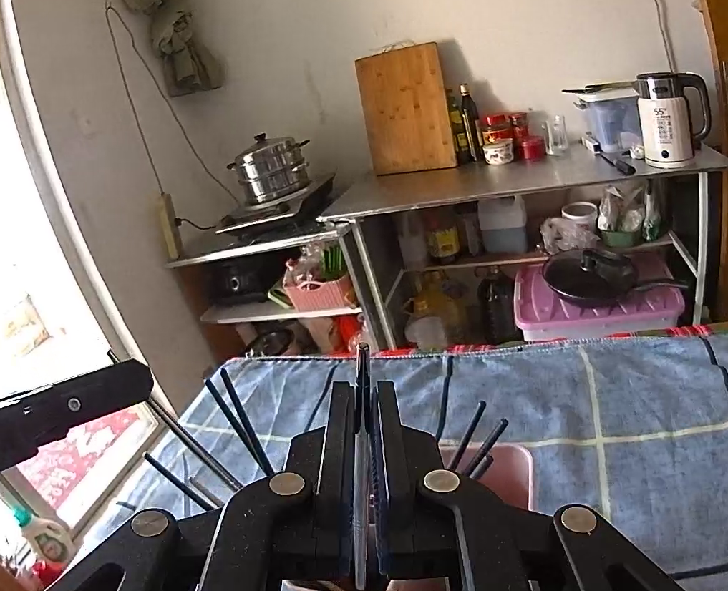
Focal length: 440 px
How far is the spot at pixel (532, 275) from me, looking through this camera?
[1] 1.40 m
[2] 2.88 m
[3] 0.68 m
[1] 1.40 m
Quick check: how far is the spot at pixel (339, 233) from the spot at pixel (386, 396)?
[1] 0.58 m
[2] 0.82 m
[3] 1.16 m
[3] 1.16 m
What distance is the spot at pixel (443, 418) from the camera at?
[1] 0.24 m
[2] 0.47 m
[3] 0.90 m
[2] 0.47 m
